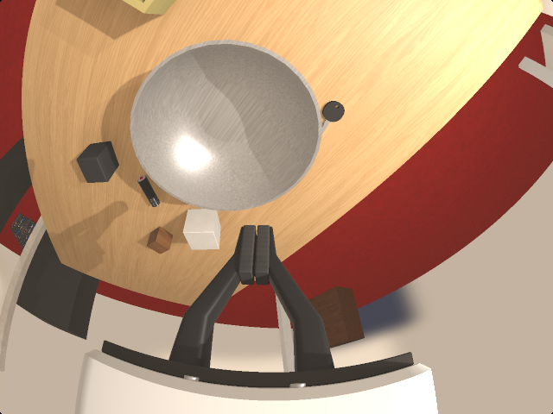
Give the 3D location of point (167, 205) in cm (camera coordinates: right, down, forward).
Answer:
(-16.7, -0.2, 29.8)

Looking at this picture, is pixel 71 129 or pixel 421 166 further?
pixel 421 166

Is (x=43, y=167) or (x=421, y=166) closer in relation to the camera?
(x=43, y=167)

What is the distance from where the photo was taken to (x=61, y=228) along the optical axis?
12.05 inches

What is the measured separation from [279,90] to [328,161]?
122 mm

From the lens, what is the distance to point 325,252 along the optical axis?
2.16 meters

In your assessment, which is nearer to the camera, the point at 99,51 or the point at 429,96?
the point at 99,51

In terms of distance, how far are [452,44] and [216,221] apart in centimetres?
41.0

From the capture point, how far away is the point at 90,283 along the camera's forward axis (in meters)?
1.16

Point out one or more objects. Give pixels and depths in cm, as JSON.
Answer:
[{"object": "battery", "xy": [149, 191], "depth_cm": 25.8}, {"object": "key", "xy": [332, 113], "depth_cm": 21.8}, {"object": "block", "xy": [202, 228], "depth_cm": 28.4}, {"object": "bowl", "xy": [225, 125], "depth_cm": 21.6}, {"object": "cube", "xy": [98, 162], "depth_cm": 18.4}]

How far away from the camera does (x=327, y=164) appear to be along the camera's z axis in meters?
0.27

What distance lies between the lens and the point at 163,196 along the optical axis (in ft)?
0.93

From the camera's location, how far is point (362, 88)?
0.20m

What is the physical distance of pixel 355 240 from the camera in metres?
2.06

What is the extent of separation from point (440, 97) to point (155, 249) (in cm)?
50.0

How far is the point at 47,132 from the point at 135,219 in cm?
21.3

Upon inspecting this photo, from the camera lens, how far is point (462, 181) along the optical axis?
5.174ft

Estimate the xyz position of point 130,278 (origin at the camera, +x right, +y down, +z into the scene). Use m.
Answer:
(-0.408, 0.199, 0.478)
